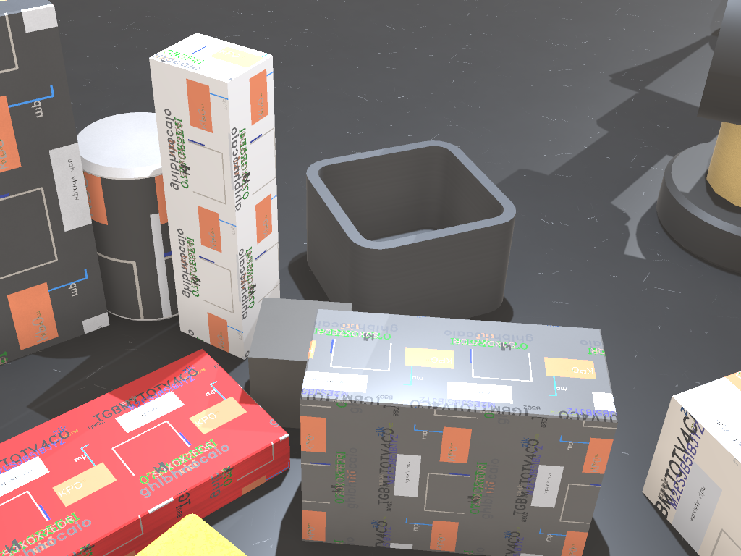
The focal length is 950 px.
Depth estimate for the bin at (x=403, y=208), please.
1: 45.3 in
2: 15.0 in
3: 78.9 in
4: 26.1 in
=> 4
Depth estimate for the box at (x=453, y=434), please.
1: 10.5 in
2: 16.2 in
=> 2
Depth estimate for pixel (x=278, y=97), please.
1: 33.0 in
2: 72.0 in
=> 1
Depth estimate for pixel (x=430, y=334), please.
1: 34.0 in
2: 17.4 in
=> 2
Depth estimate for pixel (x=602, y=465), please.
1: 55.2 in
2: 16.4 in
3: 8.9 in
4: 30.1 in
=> 2
